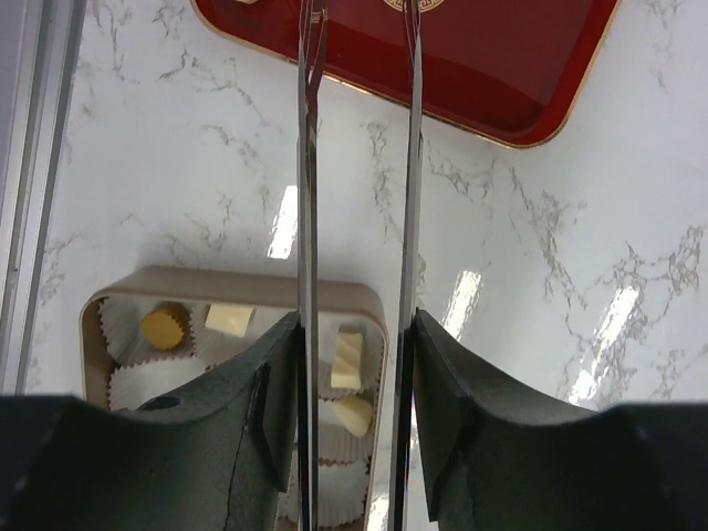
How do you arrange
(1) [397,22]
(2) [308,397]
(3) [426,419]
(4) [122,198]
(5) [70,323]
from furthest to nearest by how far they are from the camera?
(5) [70,323] → (4) [122,198] → (1) [397,22] → (2) [308,397] → (3) [426,419]

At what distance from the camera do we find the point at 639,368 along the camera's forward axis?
32.9 centimetres

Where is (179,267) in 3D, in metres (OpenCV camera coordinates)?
(-0.127, 0.000, 0.305)

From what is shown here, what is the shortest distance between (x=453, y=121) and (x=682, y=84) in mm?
156

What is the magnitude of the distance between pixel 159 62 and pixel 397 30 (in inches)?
5.95

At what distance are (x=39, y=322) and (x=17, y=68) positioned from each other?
6.79 inches

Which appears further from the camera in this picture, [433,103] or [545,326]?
[545,326]

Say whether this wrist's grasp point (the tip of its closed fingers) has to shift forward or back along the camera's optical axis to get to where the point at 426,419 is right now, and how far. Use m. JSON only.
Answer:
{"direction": "back", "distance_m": 0.038}

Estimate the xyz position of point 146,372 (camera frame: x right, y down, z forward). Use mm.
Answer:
(-148, 73, 299)

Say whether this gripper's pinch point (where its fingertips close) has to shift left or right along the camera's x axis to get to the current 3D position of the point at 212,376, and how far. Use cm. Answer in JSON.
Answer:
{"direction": "left", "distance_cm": 2.9}

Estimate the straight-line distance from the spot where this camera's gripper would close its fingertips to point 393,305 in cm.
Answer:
16.7

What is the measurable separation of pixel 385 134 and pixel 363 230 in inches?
2.58

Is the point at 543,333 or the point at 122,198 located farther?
the point at 543,333

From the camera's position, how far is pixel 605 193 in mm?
296

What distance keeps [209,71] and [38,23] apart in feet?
0.356

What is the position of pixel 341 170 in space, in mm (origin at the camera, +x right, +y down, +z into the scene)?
(-13, -64, 290)

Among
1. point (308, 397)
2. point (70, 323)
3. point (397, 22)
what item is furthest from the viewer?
point (70, 323)

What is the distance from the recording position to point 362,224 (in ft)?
0.981

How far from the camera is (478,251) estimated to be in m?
0.305

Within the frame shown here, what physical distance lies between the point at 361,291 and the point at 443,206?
0.265 ft

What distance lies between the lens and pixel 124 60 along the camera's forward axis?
0.891 ft

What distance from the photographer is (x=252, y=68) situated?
0.274m

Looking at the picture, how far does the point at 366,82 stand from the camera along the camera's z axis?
26.5cm

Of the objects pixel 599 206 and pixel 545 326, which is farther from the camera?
pixel 545 326

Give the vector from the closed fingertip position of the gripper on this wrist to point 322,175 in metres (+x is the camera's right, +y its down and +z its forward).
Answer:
(-0.024, -0.080, 0.142)

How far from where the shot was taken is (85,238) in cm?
29.8

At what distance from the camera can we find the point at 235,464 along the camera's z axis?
66mm
